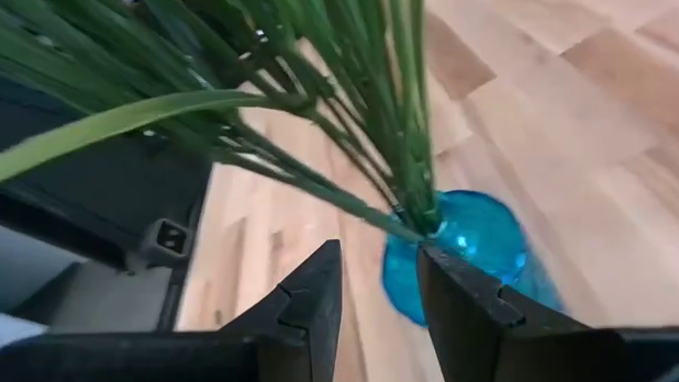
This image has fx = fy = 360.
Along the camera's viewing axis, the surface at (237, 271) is 37.8 cm out.
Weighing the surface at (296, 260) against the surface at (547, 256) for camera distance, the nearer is the surface at (547, 256).
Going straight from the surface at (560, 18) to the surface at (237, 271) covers 39.1 cm.
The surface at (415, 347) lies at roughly 21.7 cm from the camera.
